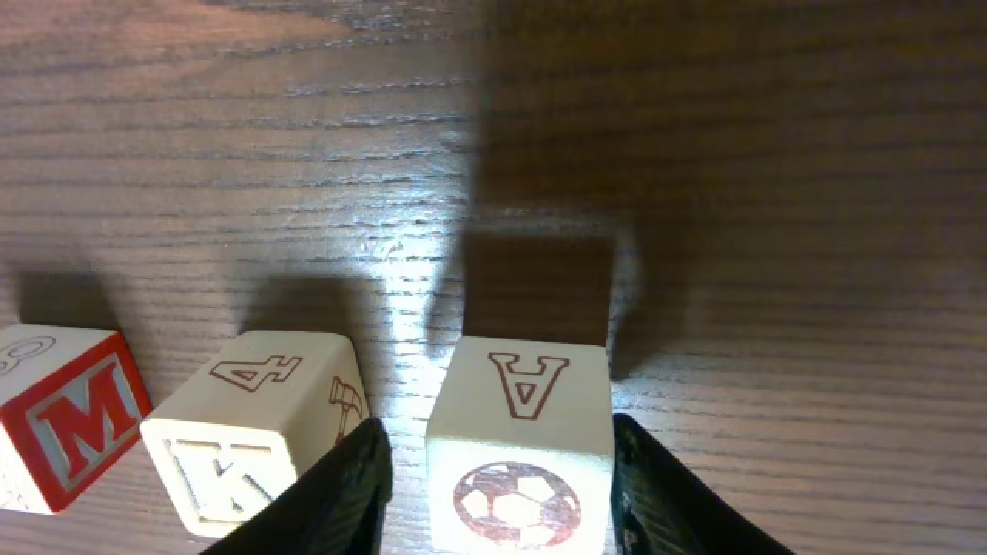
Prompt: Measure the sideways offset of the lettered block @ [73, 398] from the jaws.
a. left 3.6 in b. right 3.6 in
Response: a.

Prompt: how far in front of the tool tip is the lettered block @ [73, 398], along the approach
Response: 0.7 in

